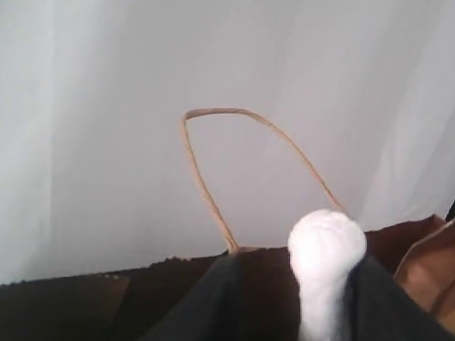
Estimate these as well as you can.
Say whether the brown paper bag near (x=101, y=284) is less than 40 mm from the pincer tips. no
